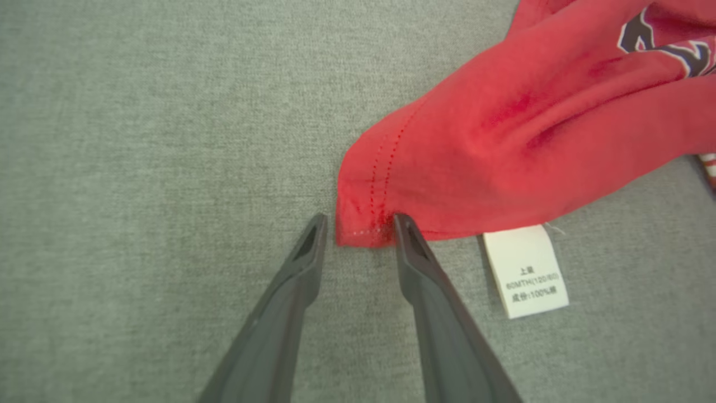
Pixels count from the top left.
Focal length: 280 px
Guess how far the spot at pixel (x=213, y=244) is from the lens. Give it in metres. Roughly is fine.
The depth is 0.09m.
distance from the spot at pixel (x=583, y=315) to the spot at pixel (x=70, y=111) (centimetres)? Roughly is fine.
I get 21cm.
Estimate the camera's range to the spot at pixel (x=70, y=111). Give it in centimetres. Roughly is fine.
Close to 9cm.
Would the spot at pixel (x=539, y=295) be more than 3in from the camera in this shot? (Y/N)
Y
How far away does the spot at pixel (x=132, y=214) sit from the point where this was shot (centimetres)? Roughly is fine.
The depth is 9cm.
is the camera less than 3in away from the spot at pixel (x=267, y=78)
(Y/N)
N
